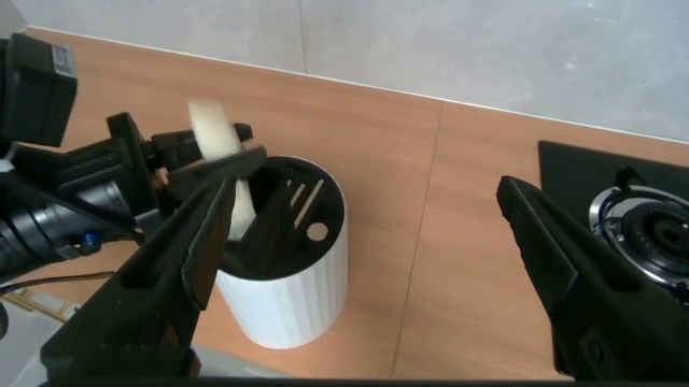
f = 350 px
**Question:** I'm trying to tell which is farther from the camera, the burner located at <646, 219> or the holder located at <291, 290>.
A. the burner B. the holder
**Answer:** A

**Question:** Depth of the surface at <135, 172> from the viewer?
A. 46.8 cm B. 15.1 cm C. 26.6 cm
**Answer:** C

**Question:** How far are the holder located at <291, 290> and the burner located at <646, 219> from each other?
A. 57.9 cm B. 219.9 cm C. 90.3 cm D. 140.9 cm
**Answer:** A

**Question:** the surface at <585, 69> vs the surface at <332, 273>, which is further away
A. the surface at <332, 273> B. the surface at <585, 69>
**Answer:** B

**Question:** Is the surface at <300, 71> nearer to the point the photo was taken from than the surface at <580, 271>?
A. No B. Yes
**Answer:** A

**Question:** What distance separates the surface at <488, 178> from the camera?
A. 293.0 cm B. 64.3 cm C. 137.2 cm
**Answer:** B

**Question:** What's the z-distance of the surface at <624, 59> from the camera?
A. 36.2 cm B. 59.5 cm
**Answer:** B

